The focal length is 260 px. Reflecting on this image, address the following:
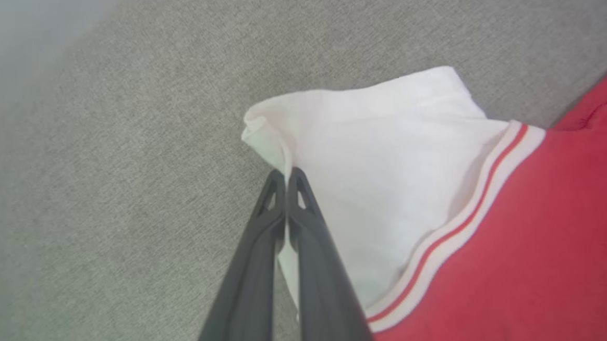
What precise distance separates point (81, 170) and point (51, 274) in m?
0.070

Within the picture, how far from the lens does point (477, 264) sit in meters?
0.147

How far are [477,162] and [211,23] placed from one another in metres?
0.185

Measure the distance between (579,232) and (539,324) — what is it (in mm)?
57

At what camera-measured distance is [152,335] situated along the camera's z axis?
5.92 inches

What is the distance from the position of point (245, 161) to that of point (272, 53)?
0.068 meters

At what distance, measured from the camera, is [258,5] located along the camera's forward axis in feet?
0.513

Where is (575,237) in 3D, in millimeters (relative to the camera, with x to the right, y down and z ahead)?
(153, 38, 140)

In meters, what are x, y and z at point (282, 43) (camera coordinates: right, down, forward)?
(-0.013, -0.078, 0.153)

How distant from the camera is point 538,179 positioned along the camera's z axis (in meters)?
0.140

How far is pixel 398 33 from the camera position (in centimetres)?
15.0

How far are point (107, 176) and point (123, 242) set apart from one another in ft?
0.140

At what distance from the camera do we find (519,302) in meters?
0.141

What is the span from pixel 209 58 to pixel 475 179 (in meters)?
0.176

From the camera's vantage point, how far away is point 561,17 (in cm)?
14.7

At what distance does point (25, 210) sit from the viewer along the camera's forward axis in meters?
0.158

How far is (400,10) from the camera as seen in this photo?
150 mm

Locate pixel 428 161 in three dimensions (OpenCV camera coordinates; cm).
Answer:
(7.4, -0.6, 15.0)
